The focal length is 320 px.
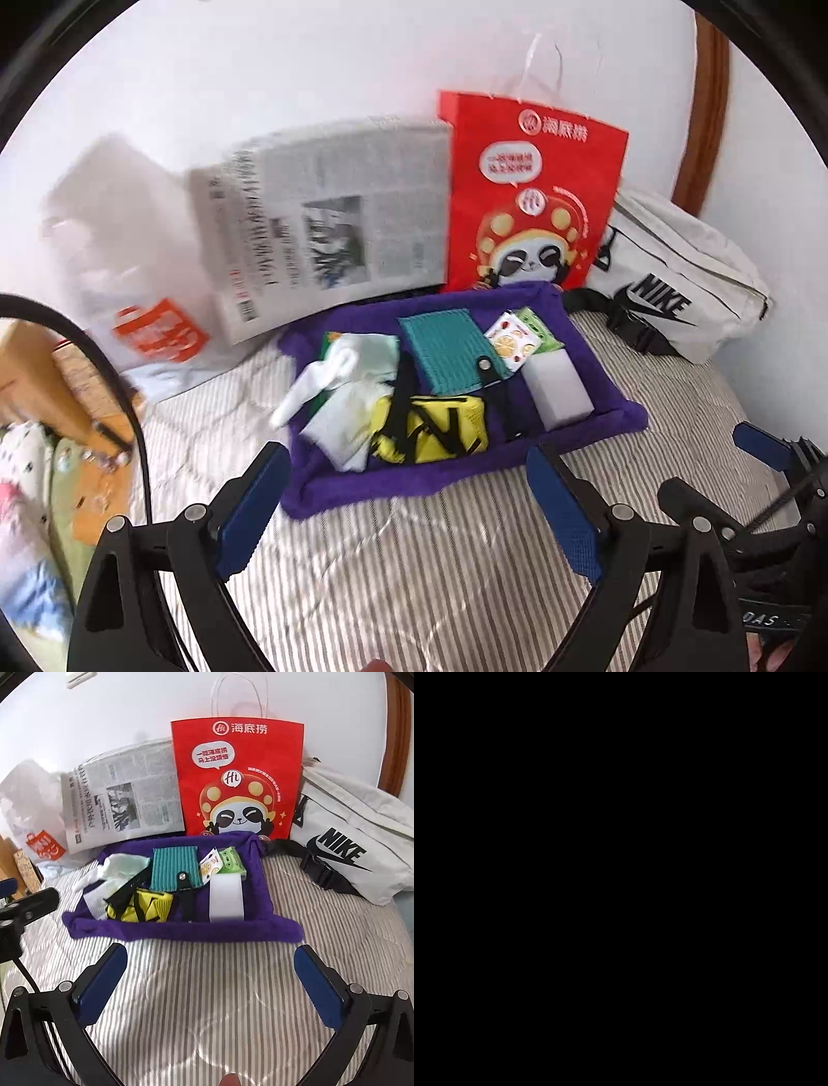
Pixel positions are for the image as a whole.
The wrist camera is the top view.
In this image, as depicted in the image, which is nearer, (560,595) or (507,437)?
(560,595)

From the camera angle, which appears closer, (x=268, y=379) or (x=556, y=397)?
(x=556, y=397)

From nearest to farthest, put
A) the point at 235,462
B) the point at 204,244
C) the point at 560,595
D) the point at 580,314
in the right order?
the point at 560,595
the point at 204,244
the point at 235,462
the point at 580,314

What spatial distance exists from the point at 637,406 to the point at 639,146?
0.443 metres

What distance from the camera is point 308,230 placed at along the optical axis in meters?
0.299

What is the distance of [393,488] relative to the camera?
0.256 metres

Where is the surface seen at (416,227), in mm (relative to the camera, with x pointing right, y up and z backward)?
(8, 143, -325)

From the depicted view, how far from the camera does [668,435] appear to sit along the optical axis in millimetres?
289

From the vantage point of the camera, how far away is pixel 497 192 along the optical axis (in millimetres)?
307

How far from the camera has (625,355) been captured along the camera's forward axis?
371 millimetres

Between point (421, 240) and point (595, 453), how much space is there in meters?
0.301

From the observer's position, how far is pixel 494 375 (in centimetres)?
32.2

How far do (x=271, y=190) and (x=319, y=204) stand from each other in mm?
51

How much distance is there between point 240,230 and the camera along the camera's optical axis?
27.1 centimetres

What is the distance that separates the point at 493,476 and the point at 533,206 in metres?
0.298

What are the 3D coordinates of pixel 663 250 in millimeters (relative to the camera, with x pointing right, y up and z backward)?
(358, 154, -322)

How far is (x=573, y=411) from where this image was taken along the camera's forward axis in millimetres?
281
